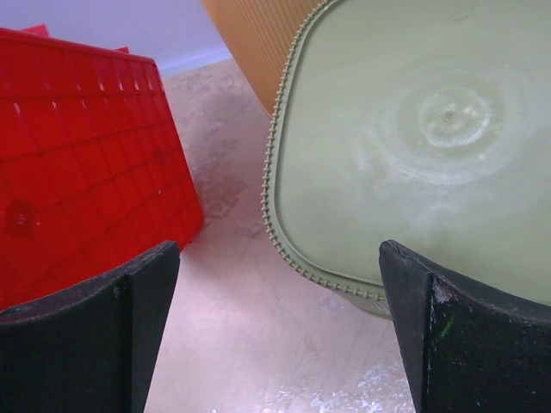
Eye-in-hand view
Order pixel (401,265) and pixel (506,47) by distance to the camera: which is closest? pixel (401,265)
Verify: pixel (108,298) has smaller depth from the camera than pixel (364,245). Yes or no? yes
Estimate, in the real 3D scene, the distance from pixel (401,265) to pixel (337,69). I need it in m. ~0.13 m
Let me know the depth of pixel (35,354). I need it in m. ~0.06 m
